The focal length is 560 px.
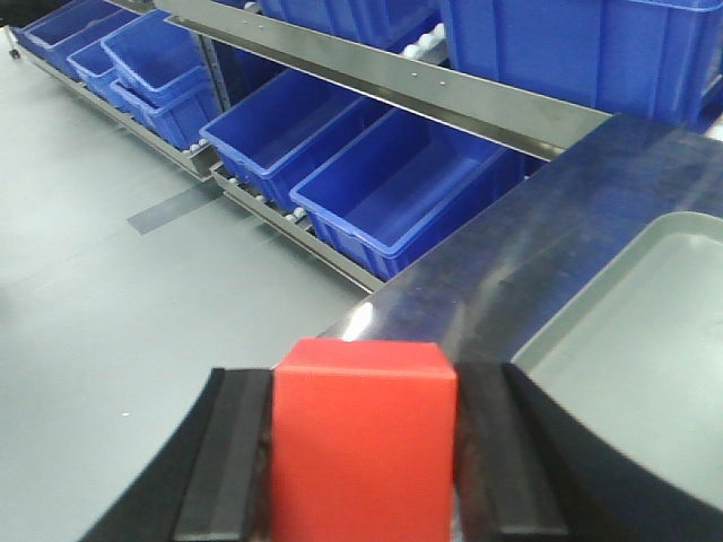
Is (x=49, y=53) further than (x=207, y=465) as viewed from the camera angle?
Yes

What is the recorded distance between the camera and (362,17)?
824 millimetres

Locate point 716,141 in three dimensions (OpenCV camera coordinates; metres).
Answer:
(0.334, -0.103, 0.526)

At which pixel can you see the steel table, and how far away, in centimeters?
(497, 260), 43.7 centimeters

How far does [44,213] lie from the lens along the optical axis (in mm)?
1989

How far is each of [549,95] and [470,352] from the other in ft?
1.36

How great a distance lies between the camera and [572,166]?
525 mm

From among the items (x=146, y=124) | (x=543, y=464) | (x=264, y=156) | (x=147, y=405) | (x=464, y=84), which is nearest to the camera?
(x=543, y=464)

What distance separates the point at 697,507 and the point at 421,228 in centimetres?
101.0

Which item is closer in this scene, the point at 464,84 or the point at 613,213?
the point at 613,213

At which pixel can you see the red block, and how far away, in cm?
[364, 442], 10.0 cm

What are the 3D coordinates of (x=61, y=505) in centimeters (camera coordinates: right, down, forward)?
(-59.8, 51.2, 114.8)

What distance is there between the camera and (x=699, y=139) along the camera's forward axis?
533mm

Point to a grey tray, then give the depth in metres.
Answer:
(633, 340), 0.367 metres

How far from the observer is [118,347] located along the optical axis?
1461 millimetres

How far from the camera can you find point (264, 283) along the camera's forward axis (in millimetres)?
1577

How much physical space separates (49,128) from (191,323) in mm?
1583

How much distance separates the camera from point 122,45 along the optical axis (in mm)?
1807

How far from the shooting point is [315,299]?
4.939ft

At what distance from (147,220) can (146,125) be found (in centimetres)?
33.3
